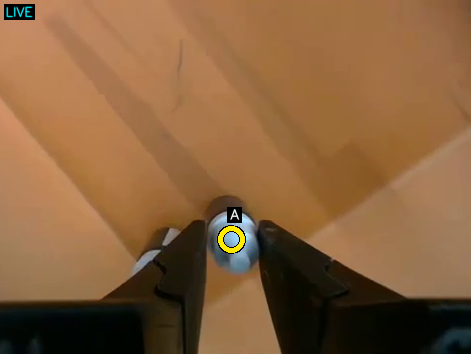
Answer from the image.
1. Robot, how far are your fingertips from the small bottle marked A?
The gap from the gripper tips to the small bottle marked A is around 0.012 metres.
